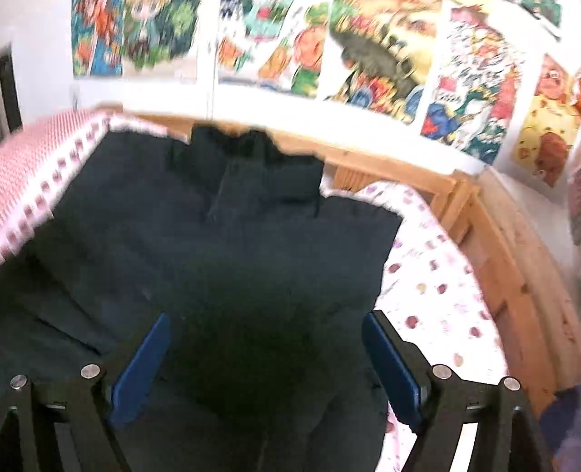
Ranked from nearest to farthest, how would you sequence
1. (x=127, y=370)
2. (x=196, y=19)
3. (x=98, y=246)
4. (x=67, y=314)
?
1. (x=127, y=370)
2. (x=67, y=314)
3. (x=98, y=246)
4. (x=196, y=19)

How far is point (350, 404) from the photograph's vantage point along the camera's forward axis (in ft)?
0.704

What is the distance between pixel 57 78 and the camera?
0.622 metres

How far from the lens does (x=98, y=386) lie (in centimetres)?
5.7

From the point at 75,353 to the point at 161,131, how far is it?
0.418 m

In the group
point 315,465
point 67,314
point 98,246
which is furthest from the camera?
point 98,246

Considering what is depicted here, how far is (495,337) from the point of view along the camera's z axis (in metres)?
0.285

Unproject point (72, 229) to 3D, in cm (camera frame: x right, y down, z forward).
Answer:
(-28.7, -0.9, 28.9)

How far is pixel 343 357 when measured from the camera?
252mm

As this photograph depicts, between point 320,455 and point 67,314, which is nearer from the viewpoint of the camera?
point 320,455

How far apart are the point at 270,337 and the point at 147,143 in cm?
35.9

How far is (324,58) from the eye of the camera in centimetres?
56.0

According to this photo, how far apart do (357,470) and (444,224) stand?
0.663m

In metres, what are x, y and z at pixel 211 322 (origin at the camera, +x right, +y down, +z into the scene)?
(-0.078, 0.087, 0.266)

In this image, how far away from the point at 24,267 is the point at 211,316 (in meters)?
0.251

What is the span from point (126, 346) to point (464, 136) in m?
0.796

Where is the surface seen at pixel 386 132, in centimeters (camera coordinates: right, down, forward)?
(24.7, -25.9, 64.8)

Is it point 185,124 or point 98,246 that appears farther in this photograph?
point 185,124

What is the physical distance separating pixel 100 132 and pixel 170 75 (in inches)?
13.58

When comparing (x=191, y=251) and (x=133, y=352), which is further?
(x=191, y=251)

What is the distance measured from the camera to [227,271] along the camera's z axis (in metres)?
0.322

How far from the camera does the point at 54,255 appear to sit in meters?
0.252

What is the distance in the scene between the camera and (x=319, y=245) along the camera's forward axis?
1.156 ft
